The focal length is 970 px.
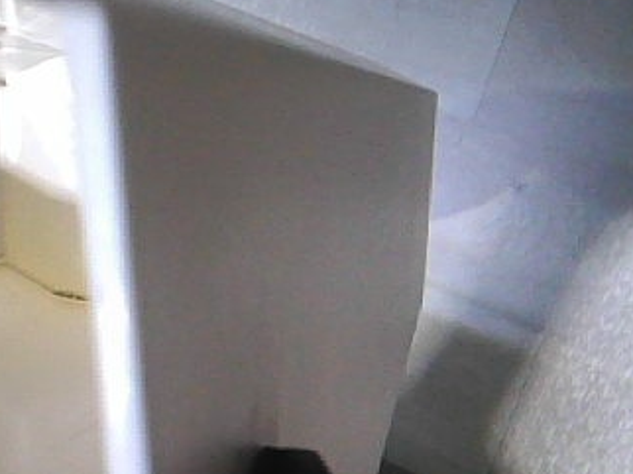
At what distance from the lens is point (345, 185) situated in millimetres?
195

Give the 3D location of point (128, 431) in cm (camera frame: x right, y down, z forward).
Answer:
(-1.7, 1.7, 8.5)

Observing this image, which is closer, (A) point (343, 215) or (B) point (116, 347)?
(B) point (116, 347)

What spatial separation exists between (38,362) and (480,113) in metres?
0.417

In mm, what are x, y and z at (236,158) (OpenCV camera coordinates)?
(-10, -10, 117)

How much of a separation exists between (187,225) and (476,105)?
26.51 inches

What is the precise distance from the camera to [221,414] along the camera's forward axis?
0.364ft

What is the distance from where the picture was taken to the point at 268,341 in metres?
0.135

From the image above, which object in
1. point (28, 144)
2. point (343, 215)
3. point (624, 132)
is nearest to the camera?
point (343, 215)

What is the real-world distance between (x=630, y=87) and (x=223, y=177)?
2.141ft

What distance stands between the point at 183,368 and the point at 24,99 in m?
0.466

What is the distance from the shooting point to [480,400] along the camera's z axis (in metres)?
0.769

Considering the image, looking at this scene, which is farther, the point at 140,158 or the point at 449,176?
the point at 449,176

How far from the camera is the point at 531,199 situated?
744mm

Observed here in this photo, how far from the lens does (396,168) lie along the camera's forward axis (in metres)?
0.274

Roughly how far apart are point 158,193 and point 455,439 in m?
0.718

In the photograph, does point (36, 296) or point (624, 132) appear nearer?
point (36, 296)

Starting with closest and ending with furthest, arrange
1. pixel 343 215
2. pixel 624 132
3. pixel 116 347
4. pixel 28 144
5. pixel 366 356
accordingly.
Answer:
pixel 116 347
pixel 343 215
pixel 366 356
pixel 28 144
pixel 624 132

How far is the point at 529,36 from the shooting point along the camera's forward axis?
2.413 feet

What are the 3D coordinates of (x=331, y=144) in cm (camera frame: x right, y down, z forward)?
(0.3, -1.7, 17.9)

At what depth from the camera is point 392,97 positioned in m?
0.251

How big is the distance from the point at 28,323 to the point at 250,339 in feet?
1.369

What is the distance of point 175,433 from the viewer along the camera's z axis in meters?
0.094
